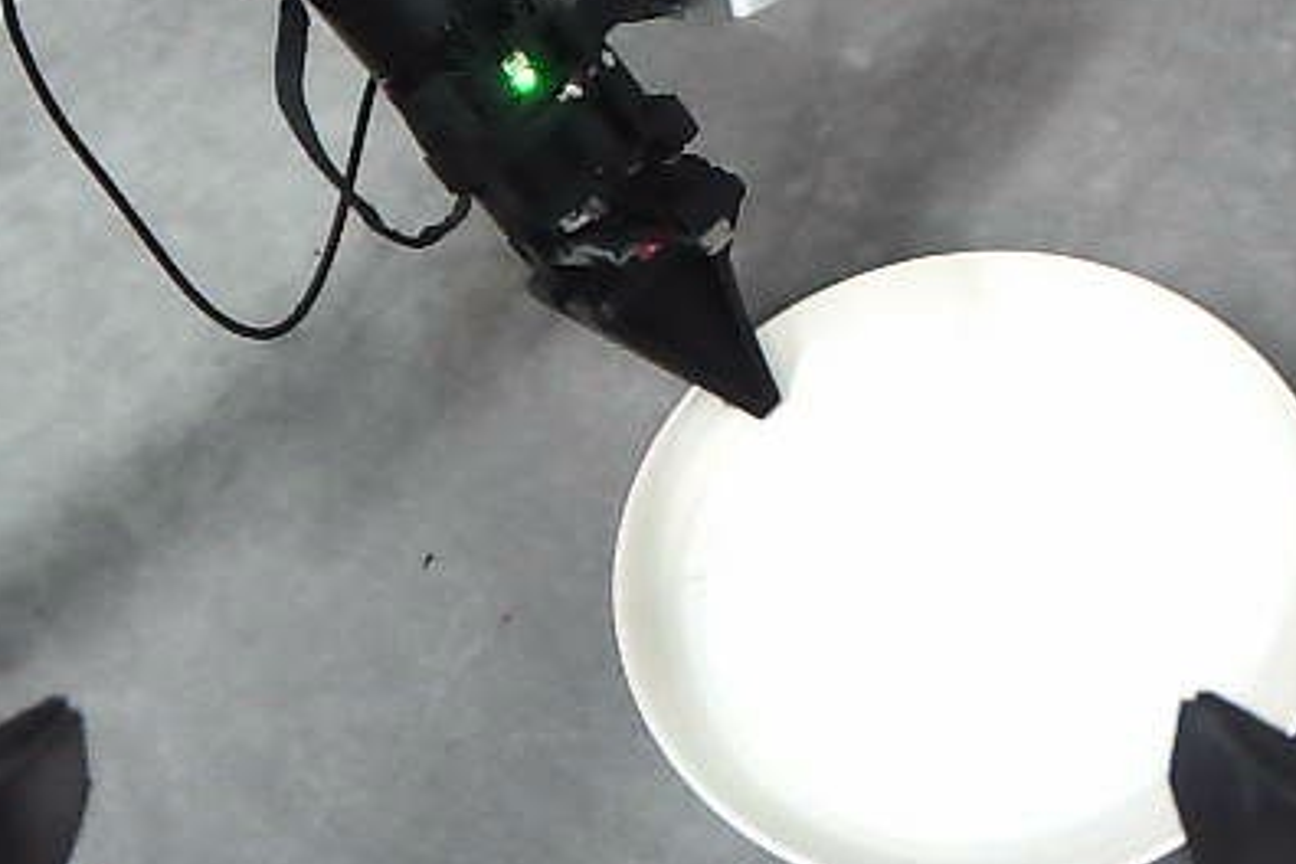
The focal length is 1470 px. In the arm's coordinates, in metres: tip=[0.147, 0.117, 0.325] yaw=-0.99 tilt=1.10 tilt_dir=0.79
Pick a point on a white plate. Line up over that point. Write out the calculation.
White plate: pixel (1035, 508)
Where the gripper would land: below the image
Gap right in the image ≈ 0.020 m
Gap up in the image ≈ 0.201 m
Image right, in the arm's axes = (cos(yaw), sin(yaw)) = (cos(-0.99), sin(-0.99)) = (0.549, -0.836)
Image up, in the arm's axes = (-sin(yaw), cos(yaw)) = (0.836, 0.549)
Move = gap right * image right + gap up * image up = 0.020 * (0.549, -0.836) + 0.201 * (0.836, 0.549) = (0.179, 0.094) m
Goal = tip + move = (0.147, 0.117) + (0.179, 0.094) = (0.326, 0.211) m
Distance to move = sqrt(0.179^2 + 0.094^2) = 0.202 m
Lined up already (within 0.02 m)? 0.202 >= 0.02, so no
